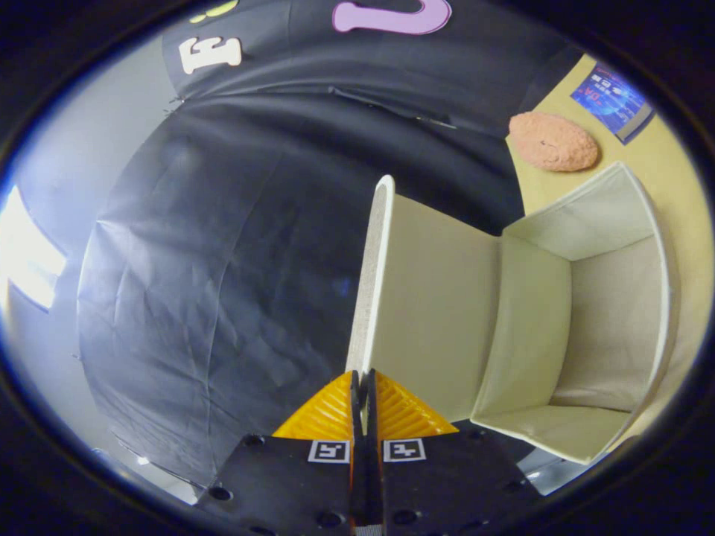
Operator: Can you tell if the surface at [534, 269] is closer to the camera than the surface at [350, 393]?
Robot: No.
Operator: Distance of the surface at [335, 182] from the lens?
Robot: It's 21.9 in away.
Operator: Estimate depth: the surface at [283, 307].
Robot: I'd estimate 19.4 in.
